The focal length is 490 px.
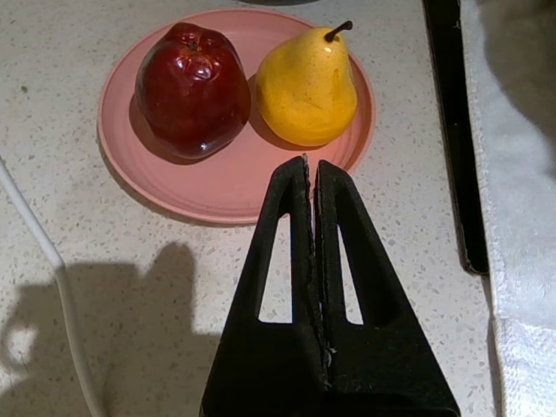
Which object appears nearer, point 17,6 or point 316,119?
point 316,119

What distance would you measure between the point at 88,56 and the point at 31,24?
0.07 metres

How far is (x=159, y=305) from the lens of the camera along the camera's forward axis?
1.004ft

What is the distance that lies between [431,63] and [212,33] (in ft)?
0.68

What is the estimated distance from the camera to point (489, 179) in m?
0.35

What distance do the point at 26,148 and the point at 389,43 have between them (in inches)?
12.22

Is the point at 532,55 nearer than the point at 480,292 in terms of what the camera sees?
No

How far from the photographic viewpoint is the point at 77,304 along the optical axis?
0.997ft

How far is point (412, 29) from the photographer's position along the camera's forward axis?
0.44 metres

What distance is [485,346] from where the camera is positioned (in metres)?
0.30

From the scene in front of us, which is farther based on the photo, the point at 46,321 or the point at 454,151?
the point at 454,151

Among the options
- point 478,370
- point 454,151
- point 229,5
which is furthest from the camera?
point 229,5

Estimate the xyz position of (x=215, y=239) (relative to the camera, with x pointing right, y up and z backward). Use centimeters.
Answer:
(-4.2, -2.1, -32.8)

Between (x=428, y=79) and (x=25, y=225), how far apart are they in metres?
0.33

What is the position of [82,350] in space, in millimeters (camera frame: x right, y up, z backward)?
(-118, -85, -289)

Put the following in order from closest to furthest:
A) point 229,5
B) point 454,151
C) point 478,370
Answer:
1. point 478,370
2. point 454,151
3. point 229,5

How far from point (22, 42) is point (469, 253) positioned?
0.40 meters

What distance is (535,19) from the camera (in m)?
0.43

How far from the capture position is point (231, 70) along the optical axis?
0.30m

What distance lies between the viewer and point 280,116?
0.33 m

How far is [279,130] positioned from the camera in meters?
0.34

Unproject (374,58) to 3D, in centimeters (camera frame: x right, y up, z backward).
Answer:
(8.2, 12.8, -41.7)

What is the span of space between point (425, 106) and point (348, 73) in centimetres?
10.9
